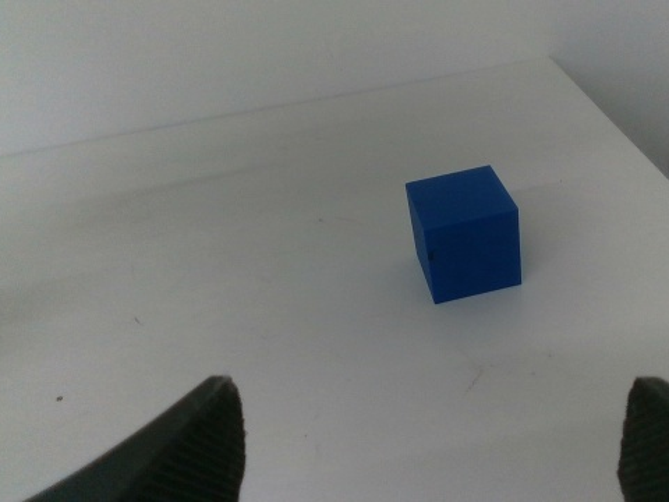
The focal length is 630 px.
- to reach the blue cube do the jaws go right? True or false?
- true
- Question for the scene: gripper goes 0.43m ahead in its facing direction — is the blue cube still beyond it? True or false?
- false
